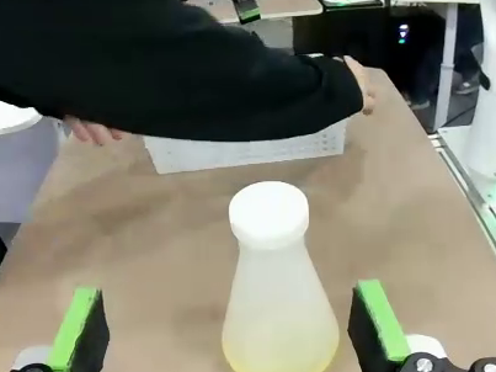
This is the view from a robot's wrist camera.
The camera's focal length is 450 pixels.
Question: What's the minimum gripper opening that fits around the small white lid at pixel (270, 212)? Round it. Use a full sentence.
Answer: Width-wise, the small white lid at pixel (270, 212) comes in at 2 inches.

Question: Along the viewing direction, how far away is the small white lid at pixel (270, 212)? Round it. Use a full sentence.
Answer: From the lens, the small white lid at pixel (270, 212) is about 11 inches away.

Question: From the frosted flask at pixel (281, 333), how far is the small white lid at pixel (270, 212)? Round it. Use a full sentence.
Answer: A straight line from the frosted flask at pixel (281, 333) to the small white lid at pixel (270, 212) would be 4 inches long.

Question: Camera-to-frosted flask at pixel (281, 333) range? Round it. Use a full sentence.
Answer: The frosted flask at pixel (281, 333) is at a depth of 12 inches.

